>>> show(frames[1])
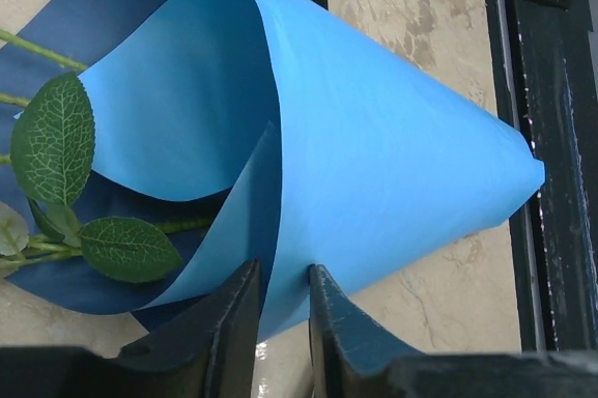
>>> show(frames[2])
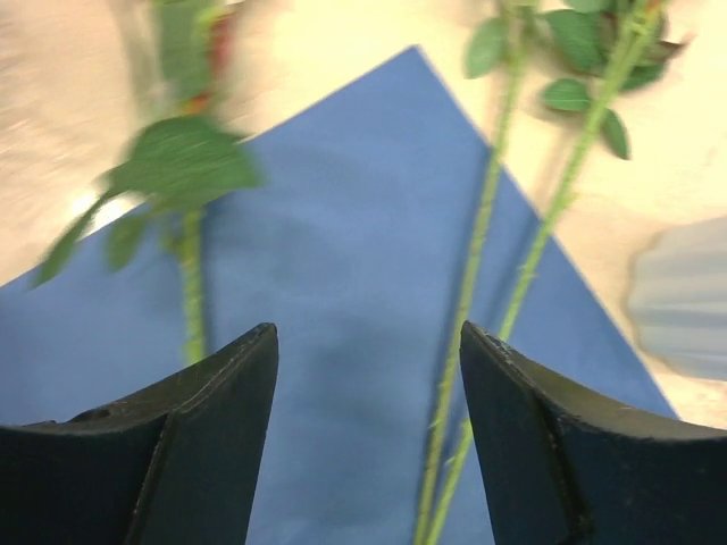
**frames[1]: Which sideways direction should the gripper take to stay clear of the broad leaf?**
Right.

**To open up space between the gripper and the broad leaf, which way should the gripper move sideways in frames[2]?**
Left.

